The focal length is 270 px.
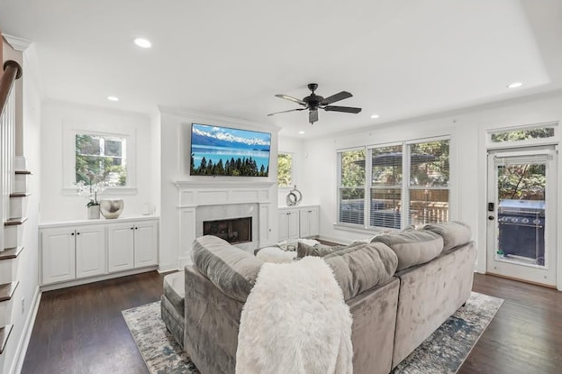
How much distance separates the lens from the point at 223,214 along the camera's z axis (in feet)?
16.4

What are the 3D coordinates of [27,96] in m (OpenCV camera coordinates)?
(-2.43, -0.86, 2.64)

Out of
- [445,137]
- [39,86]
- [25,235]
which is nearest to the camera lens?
[25,235]

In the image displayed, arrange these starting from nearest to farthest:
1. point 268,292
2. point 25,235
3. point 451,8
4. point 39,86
point 268,292, point 451,8, point 25,235, point 39,86

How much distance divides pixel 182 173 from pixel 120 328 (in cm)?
248

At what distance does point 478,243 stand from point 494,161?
1.29 meters

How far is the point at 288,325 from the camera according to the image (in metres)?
1.21

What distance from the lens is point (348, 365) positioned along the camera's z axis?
51.8 inches

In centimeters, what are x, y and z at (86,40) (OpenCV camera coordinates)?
(-166, -126, 236)

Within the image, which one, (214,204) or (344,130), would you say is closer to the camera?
(214,204)

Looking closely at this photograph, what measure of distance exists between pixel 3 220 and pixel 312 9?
248 cm

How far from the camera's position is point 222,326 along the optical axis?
1.59 meters

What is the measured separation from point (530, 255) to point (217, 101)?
5041mm

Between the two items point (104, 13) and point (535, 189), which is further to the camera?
point (535, 189)

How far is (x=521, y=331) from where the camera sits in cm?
262

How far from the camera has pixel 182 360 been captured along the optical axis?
217cm

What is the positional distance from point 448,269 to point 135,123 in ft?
16.1

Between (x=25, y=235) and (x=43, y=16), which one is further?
(x=25, y=235)

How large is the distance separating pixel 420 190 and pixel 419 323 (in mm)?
3366

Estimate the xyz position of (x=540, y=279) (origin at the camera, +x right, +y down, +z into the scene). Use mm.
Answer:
(3609, 1288, 3792)

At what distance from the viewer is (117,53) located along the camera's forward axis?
2588 millimetres

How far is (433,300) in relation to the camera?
2.35 meters

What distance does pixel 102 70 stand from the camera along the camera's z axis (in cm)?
297
